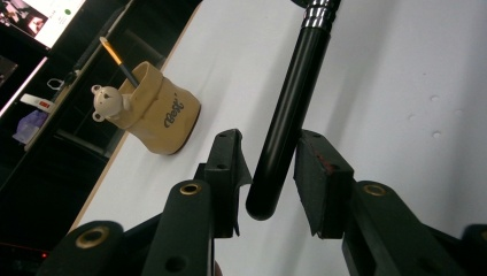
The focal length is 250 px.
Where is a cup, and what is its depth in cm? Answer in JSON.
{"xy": [163, 112], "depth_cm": 26.4}
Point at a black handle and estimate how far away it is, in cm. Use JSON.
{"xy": [287, 104], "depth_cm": 9.4}
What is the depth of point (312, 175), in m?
0.08
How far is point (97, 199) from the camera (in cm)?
39.2
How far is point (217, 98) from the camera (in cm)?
29.1
